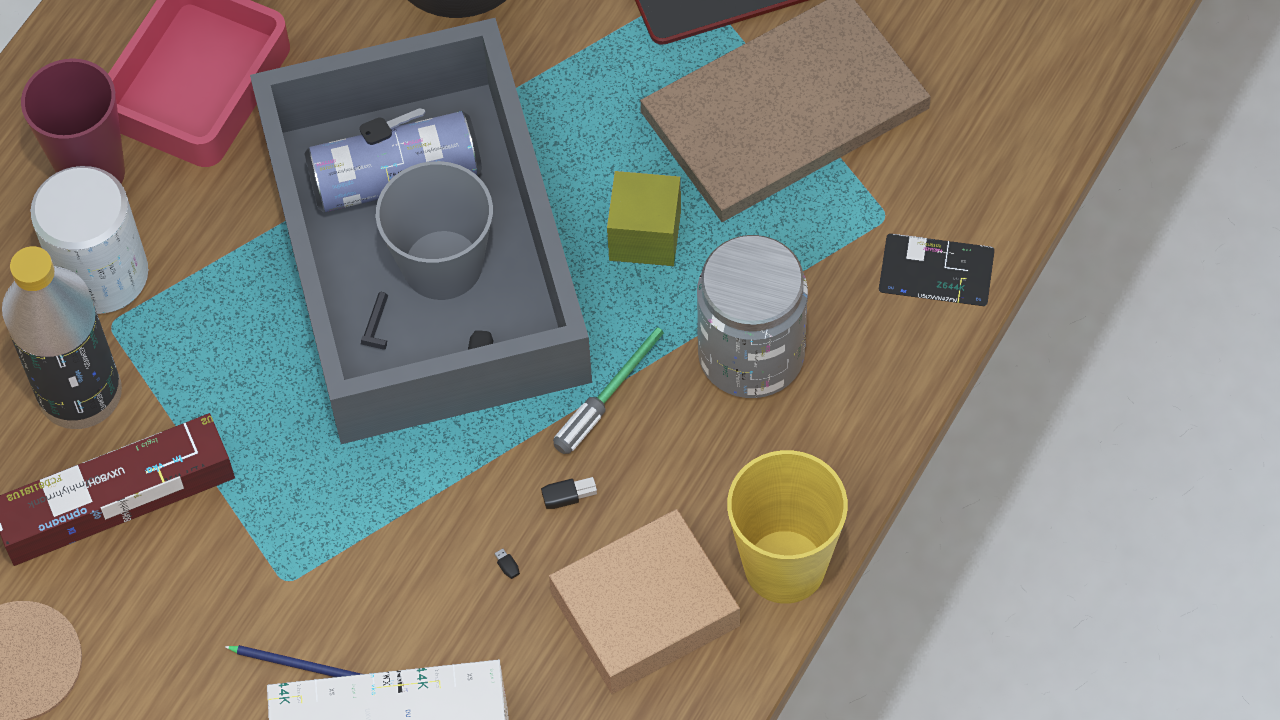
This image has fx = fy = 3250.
What's the camera depth reading for the jar @ (751, 316), in m? No need to be exact. Estimated at 2.4 meters.
is the cup @ (75, 116) closer than 3 meters to the camera
True or false? true
Between point (259, 116) and point (1003, 349), which is nearer the lens? Point (259, 116) is closer to the camera.
what is distance between the can @ (92, 234) and the jar @ (751, 316)
[m] No need to be exact. I'd say 0.5 meters.
Can you tell if point (873, 569) is closer to the camera than the can @ (92, 234)? True or false? false
Checking: how far is the key @ (384, 128) from my camera right now, in m? No need to be exact. Approximately 2.6 meters.
Guess how far point (903, 279) is from the lens. [m] No need to be exact. I'd estimate 2.6 meters.
